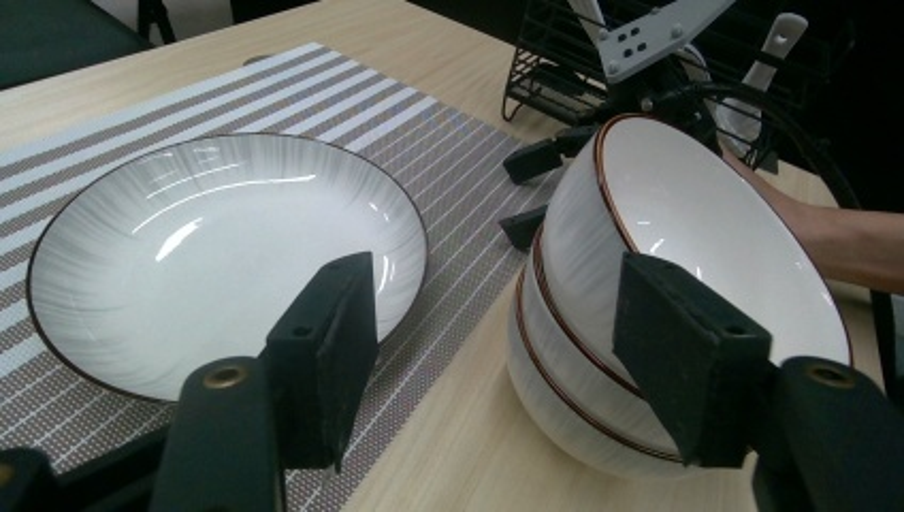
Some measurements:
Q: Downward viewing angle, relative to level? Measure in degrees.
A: 46
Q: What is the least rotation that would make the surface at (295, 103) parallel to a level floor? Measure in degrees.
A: 0
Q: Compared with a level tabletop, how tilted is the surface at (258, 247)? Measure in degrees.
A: 4
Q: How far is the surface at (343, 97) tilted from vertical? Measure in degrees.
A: 90
